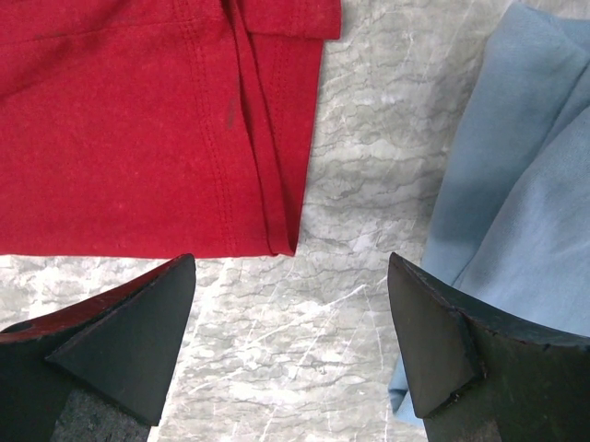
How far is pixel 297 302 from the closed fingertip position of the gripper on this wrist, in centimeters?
9.1

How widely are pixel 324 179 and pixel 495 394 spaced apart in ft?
0.500

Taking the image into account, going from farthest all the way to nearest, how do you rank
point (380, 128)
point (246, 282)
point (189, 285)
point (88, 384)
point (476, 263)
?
point (246, 282), point (380, 128), point (476, 263), point (189, 285), point (88, 384)

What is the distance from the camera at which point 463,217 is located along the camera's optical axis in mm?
188

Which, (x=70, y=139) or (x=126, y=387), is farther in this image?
(x=70, y=139)

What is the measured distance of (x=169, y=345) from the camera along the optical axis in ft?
0.396

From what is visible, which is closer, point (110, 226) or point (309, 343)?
point (110, 226)

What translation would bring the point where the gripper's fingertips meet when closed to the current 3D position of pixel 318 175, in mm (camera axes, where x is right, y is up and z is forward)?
(14, 43, 56)

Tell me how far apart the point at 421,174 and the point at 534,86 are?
6.9 cm

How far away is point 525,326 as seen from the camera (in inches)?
3.03

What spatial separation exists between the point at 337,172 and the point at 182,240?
9.9 cm

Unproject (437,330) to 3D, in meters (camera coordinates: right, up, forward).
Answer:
(0.034, -0.028, 0.092)

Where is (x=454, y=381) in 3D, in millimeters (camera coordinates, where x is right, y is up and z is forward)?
(35, -37, 81)

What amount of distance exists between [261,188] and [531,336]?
15.6cm

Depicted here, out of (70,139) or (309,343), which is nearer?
(70,139)

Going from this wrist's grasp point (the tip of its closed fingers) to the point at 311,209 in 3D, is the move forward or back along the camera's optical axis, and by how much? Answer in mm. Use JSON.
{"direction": "forward", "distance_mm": 63}

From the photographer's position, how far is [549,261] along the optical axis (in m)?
0.169

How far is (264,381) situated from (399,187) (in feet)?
0.537

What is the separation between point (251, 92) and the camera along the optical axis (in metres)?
0.187

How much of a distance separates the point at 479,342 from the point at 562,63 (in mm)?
132

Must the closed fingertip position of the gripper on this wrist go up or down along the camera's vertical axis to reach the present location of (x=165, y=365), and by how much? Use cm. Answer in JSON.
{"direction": "down", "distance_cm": 2.9}

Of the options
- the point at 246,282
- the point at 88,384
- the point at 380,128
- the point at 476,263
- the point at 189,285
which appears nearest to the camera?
the point at 88,384

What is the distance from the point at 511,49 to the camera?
0.483ft

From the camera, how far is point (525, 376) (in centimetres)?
5.6

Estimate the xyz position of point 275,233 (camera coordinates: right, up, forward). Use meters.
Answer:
(-0.016, -0.008, 0.208)

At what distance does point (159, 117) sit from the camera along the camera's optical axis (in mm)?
192

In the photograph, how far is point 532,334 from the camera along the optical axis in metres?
0.068
